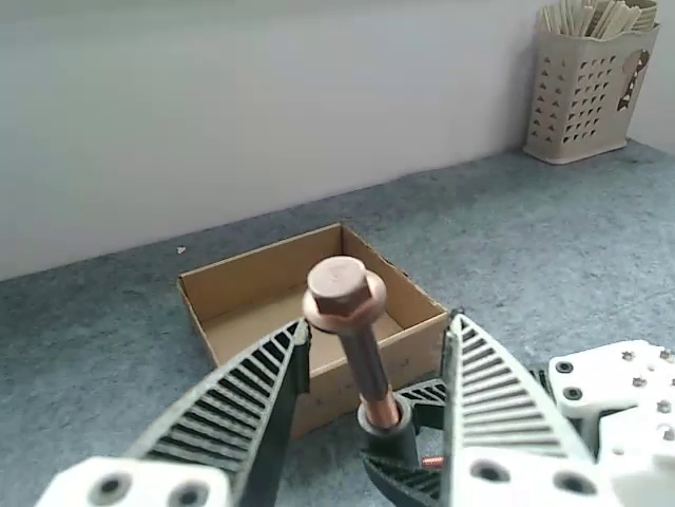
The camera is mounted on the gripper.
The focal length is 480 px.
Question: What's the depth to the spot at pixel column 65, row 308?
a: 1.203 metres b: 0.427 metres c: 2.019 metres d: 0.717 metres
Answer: b

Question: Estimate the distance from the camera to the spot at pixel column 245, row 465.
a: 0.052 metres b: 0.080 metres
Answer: b

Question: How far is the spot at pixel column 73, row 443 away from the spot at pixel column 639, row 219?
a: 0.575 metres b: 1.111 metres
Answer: a

